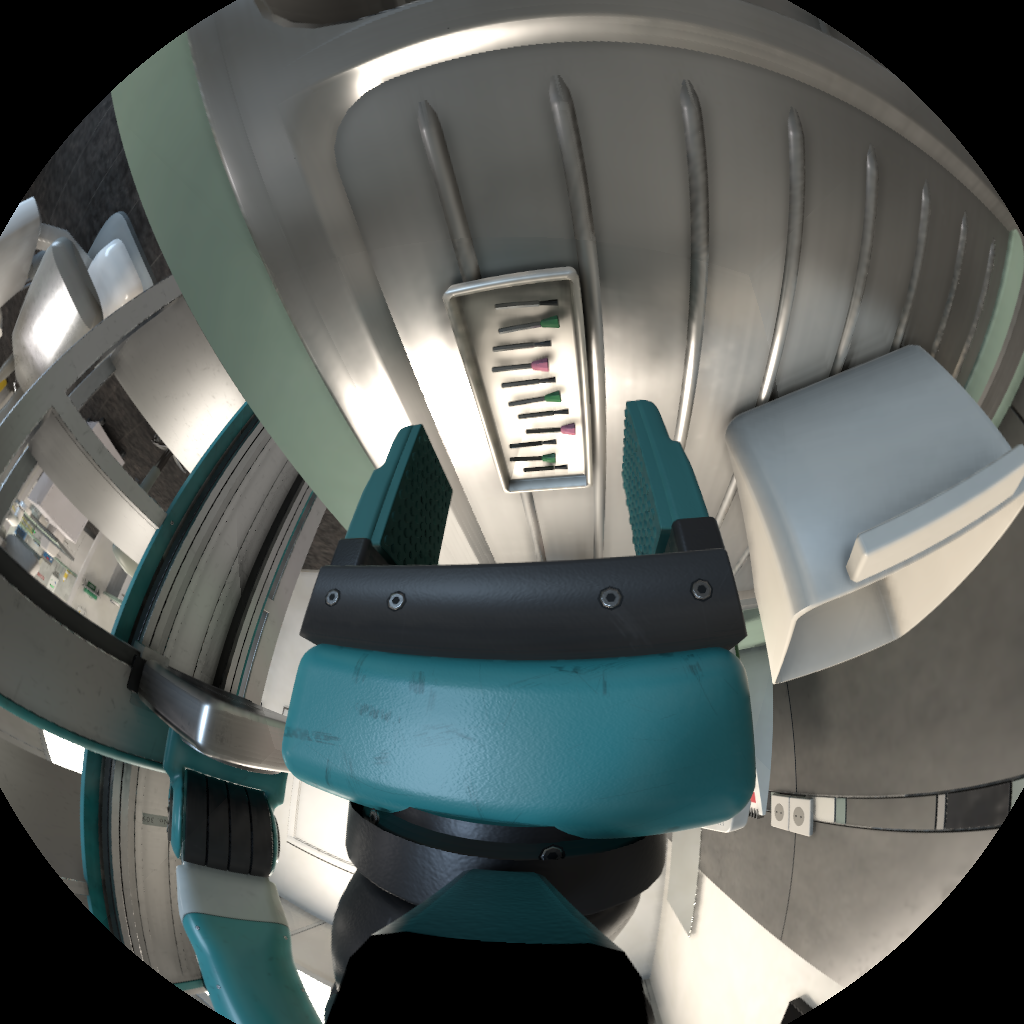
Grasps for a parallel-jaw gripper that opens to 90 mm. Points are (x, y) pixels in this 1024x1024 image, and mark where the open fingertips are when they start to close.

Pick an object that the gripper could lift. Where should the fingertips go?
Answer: [[457, 402], [611, 385]]

